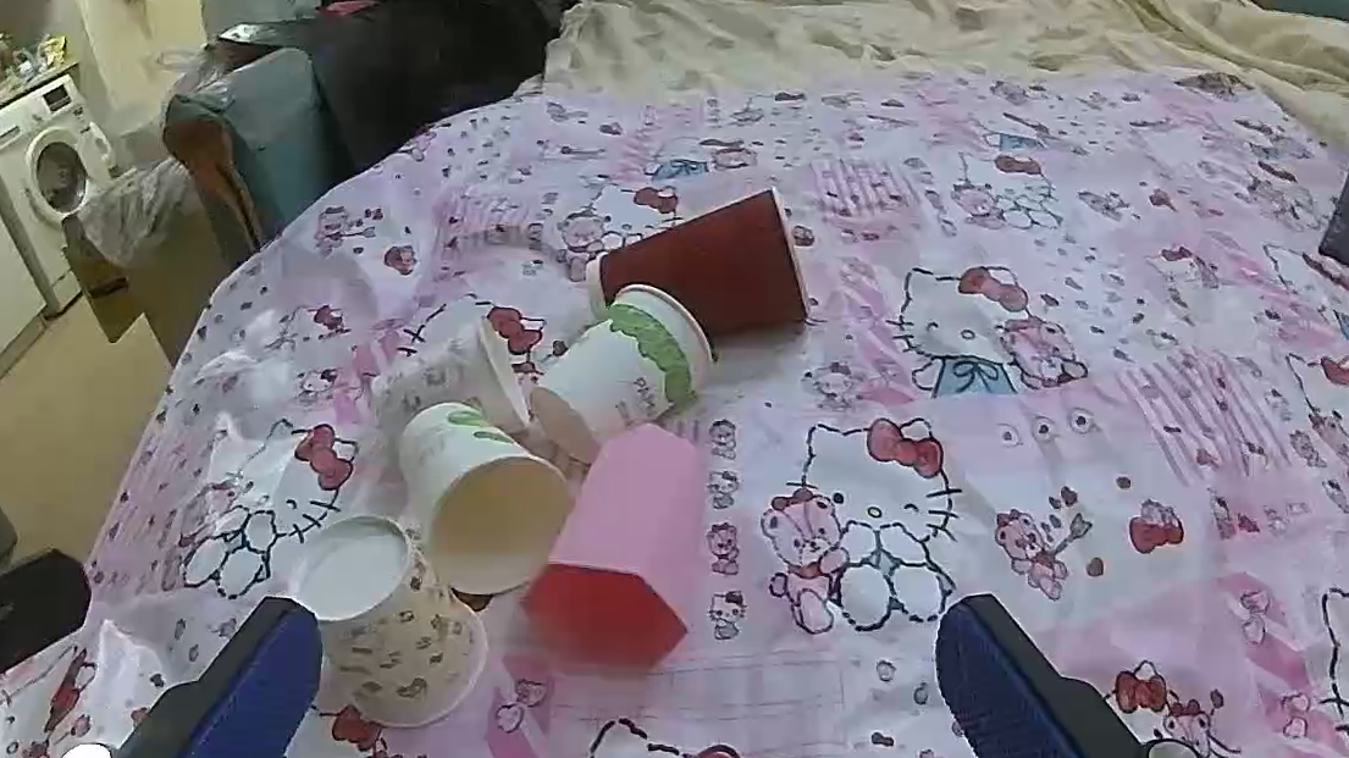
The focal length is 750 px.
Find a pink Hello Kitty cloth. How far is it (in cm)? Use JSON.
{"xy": [1082, 379], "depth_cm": 37.6}
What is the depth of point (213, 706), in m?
0.082
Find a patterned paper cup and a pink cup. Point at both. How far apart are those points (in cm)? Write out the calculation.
Patterned paper cup: pixel (641, 363), depth ≈ 38.7 cm
Pink cup: pixel (620, 582), depth ≈ 27.3 cm
Gap in the image plane ≈ 8.6 cm
Depth gap = 38.7 − 27.3 = 11.4 cm
Distance = √(gap in the image plane² + depth gap²) = √(8.6² + 11.4²) = 14.3 cm
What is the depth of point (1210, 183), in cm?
52.5
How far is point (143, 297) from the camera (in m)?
0.910
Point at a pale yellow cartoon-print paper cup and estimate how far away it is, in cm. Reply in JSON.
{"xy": [403, 643], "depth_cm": 26.5}
